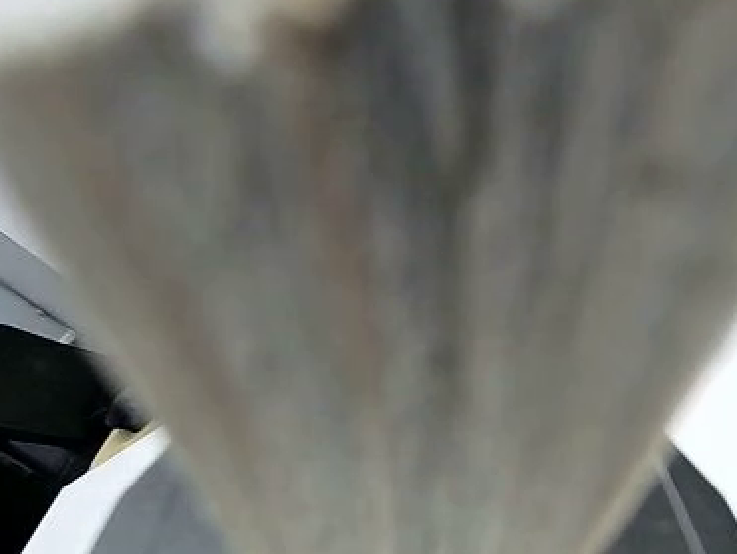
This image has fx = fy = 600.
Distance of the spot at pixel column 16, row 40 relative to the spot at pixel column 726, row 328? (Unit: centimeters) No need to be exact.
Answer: 5
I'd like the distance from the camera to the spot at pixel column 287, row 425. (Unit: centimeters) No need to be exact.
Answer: 5
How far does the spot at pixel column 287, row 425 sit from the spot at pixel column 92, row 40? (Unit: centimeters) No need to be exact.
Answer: 3
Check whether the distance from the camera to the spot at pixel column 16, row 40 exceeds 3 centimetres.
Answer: Yes.
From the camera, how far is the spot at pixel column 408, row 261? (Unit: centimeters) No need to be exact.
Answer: 4
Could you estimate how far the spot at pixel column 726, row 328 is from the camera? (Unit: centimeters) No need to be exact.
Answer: 4
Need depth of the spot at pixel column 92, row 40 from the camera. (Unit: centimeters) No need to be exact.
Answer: 4
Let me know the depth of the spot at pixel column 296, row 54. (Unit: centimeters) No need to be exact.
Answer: 4
